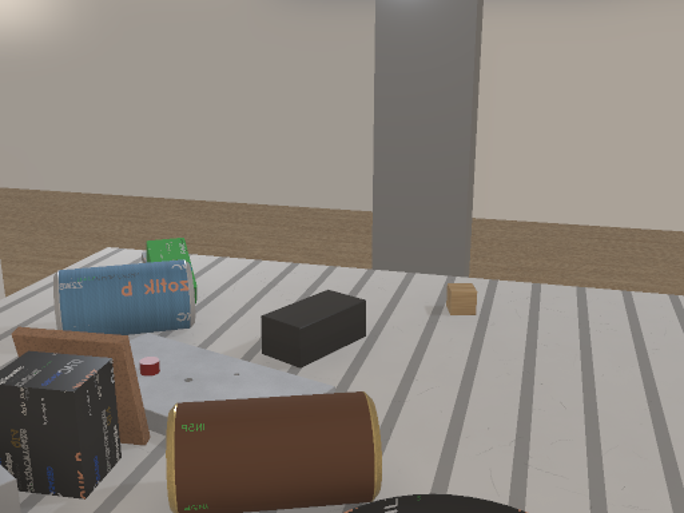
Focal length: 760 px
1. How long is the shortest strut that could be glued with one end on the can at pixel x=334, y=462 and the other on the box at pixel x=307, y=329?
15.2 cm
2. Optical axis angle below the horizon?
17°
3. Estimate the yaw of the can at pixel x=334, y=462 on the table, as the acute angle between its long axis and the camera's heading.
82°
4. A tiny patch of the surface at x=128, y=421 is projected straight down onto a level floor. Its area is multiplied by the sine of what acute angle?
13°
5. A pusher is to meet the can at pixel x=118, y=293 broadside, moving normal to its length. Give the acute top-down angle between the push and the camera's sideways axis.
73°
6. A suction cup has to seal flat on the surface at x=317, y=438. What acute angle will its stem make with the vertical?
48°
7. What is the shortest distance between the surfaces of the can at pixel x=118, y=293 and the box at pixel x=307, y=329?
7.7 cm
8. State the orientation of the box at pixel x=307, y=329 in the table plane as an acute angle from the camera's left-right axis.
50°
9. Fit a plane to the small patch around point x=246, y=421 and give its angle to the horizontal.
25°
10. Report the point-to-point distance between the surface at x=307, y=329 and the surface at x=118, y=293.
17.8 cm
